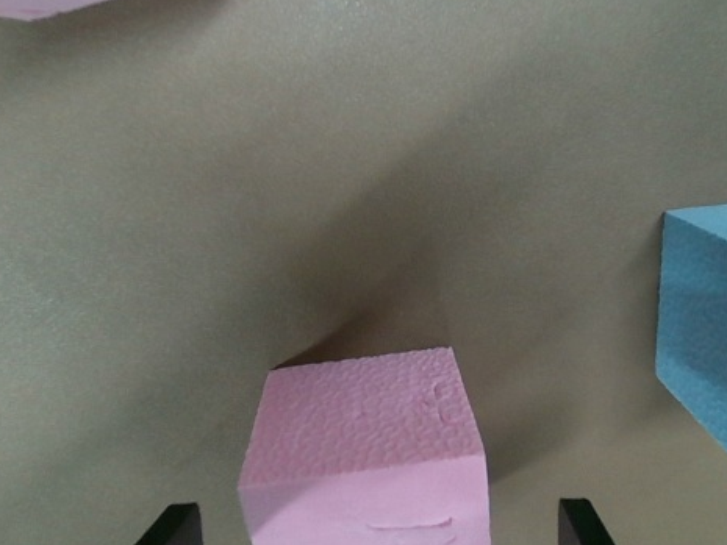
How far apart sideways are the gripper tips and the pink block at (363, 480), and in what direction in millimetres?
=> left by 3mm
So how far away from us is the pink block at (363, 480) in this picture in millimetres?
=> 140mm
